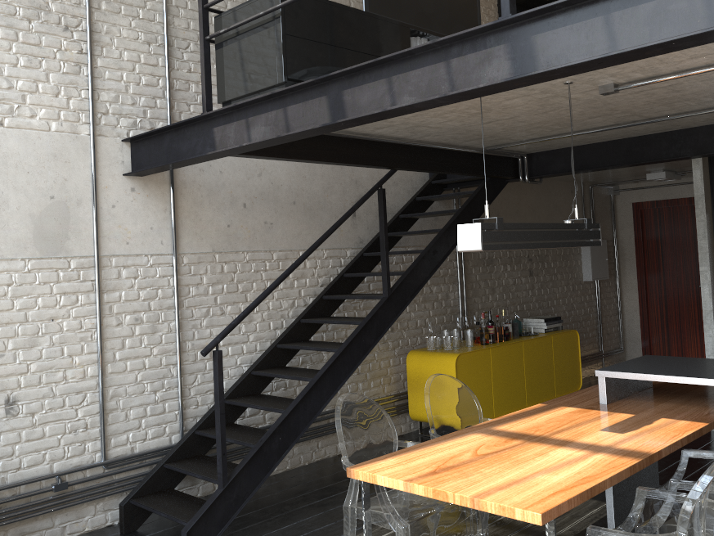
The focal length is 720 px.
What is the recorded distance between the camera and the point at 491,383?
6.65 metres

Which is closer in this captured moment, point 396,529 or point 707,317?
point 396,529

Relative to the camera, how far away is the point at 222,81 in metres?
4.11

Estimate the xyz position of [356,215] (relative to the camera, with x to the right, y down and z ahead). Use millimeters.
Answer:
(-8, -463, 6374)

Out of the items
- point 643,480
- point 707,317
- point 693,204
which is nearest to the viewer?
point 643,480

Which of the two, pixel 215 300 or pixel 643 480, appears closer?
pixel 643 480

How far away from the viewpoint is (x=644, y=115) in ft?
15.7

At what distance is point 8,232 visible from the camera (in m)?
4.25

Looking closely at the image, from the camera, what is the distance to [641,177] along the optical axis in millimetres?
9045

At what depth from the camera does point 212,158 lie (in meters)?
4.23

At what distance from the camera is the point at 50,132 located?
4449 mm

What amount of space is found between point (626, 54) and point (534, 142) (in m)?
3.14

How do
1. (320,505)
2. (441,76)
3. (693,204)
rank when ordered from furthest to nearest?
1. (693,204)
2. (320,505)
3. (441,76)

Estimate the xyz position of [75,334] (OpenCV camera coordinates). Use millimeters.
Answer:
(-1768, 415, 4541)

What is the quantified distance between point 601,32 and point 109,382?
3644 mm

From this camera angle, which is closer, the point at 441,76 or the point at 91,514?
the point at 441,76

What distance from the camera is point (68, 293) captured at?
4.52m

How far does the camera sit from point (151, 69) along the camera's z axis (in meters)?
4.95

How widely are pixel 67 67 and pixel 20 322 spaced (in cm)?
162

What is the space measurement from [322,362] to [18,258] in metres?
2.60

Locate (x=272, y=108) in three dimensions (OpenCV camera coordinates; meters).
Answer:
(-0.44, -0.84, 3.77)

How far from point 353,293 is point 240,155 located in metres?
2.37

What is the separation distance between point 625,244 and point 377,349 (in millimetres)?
5054
